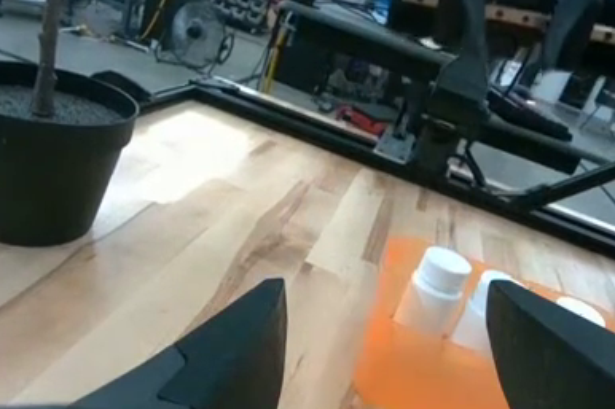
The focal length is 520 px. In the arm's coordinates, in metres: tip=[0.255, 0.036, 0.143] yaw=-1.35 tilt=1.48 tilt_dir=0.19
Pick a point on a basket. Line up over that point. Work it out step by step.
Basket: pixel (386, 374)
Where the gripper would land: below the picture
Gap right in the picture ~ 0.062 m
Gap up in the picture ~ 0.145 m
Picture right, in the arm's axes = (cos(yaw), sin(yaw)) = (cos(-1.35), sin(-1.35)) = (0.219, -0.976)
Picture up, in the arm's axes = (-sin(yaw), cos(yaw)) = (0.976, 0.219)
Move = gap right * picture right + gap up * picture up = 0.062 * (0.219, -0.976) + 0.145 * (0.976, 0.219) = (0.155, -0.029) m
Goal = tip + move = (0.255, 0.036) + (0.155, -0.029) = (0.410, 0.007) m
Distance to move = sqrt(0.155**2 + (-0.029)**2) = 0.158 m
Lined up already (within 0.02 m)? 0.158 >= 0.02, so no
